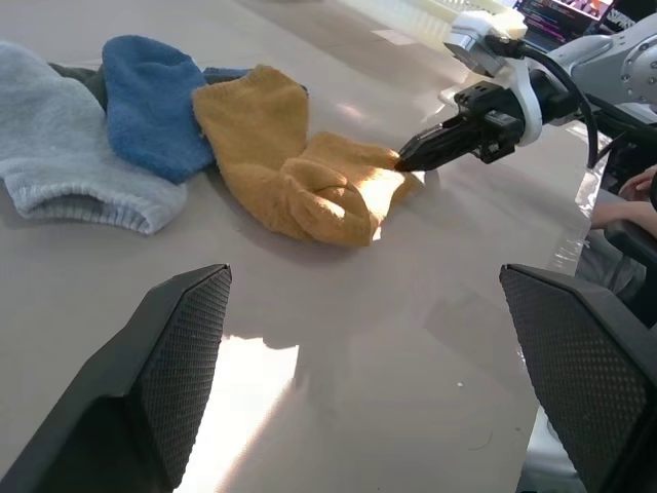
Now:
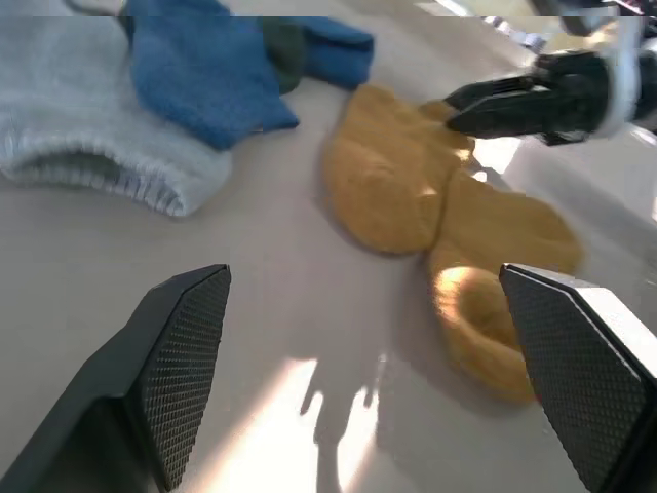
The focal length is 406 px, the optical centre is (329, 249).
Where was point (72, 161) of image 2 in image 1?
[67, 202]
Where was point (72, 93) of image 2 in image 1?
[64, 154]
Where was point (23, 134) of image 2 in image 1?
[32, 185]
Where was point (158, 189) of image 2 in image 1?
[131, 216]
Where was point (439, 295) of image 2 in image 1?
moved
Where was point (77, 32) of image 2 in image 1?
[65, 109]
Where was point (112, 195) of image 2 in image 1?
[97, 224]
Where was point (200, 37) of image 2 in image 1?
[160, 100]
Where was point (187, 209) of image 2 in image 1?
[153, 227]
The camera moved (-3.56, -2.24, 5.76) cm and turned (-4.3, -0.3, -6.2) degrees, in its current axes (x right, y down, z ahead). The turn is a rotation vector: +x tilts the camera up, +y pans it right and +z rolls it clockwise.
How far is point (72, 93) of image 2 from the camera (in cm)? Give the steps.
In image 1: (64, 154)
Lens distortion: small
Without the rotation = (64, 154) rotated by (4.3, 0.3, 6.2) degrees = (75, 93)
Shift in x = 75 - 72 = 3 px, too small to triangulate
Estimated depth ~ 17.1 cm
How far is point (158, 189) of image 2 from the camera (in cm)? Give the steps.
In image 1: (131, 216)
Lens distortion: small
Without the rotation = (131, 216) rotated by (4.3, 0.3, 6.2) degrees = (138, 164)
Shift in y = 164 - 189 = -25 px
Pixels from centre = 164 - 249 = -85 px
Depth = (focal length * move down - pixels from centre * move ahead) / shift = (406 * (-2.24) - (-85) * 5.76) / (-25) = (-909.44 - (-489.6)) / (-25) = -419.84 / (-25) = 16.8 cm
